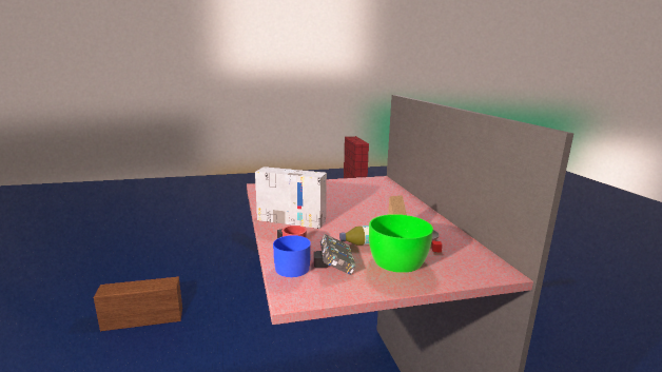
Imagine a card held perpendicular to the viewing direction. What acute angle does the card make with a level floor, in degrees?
73°

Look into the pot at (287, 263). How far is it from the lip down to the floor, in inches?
3.0 inches

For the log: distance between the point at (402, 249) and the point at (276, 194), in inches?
20.9 inches

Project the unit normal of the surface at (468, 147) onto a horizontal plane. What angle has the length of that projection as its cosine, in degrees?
0°

